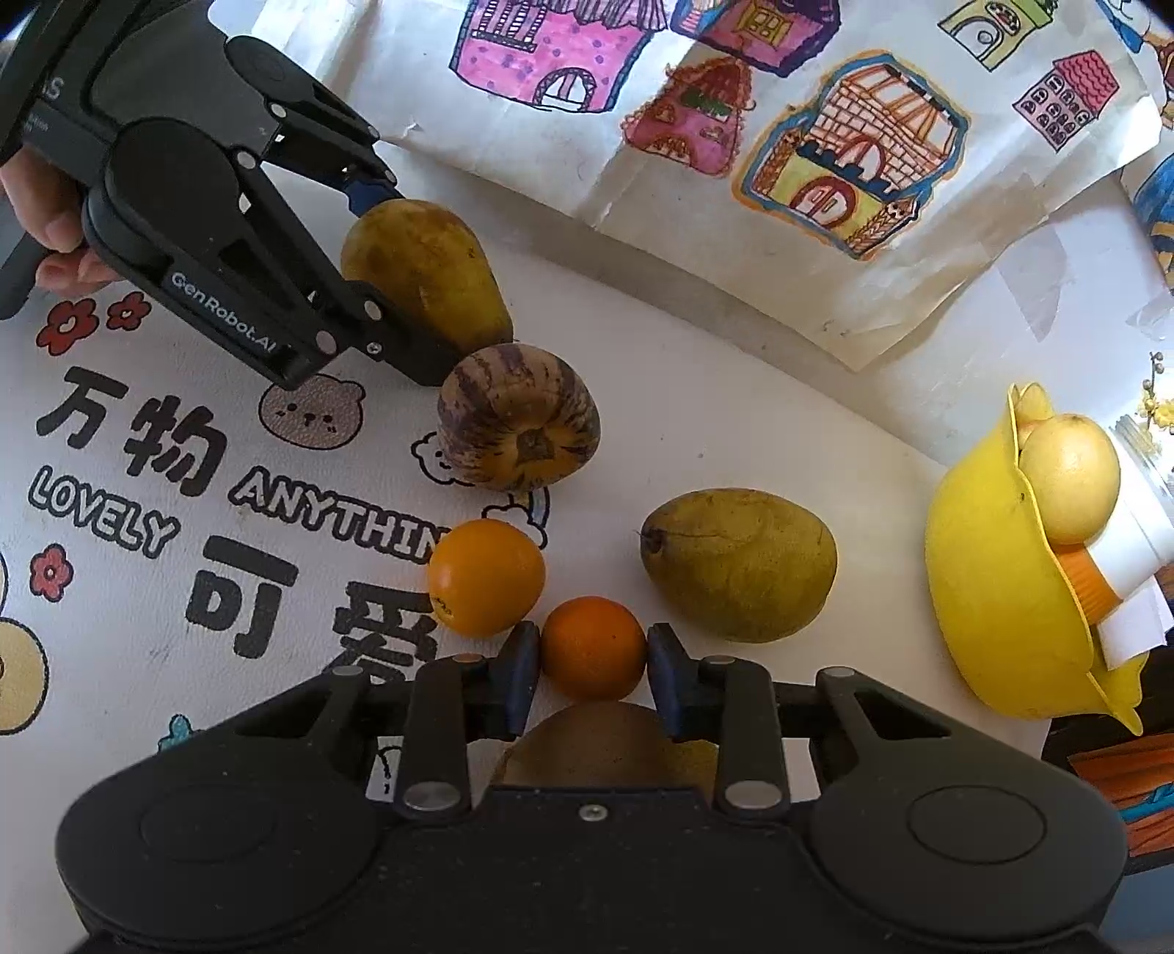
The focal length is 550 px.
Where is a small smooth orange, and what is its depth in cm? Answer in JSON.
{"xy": [486, 571], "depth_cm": 14.5}
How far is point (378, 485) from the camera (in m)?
0.171
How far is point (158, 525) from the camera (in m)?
0.131
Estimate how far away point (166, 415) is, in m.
0.144
